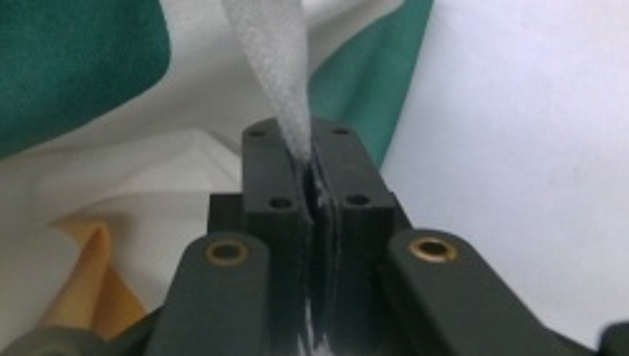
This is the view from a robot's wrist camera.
larger camera distance the surface at x=562, y=59 or the surface at x=420, y=306: The surface at x=562, y=59
the surface at x=296, y=102 observed depth: 9.4 centimeters
the surface at x=317, y=124 camera depth: 11.6 centimeters
depth of the surface at x=241, y=107: 19.3 centimeters
